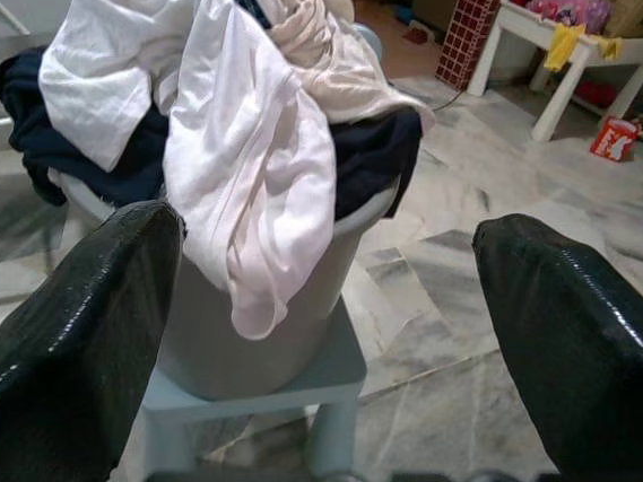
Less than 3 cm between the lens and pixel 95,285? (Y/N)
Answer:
N
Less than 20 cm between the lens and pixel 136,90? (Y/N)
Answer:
N
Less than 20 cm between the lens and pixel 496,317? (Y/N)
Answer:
Y
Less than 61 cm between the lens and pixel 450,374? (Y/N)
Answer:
N
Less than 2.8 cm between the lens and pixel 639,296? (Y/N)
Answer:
N
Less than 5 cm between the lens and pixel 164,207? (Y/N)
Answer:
N
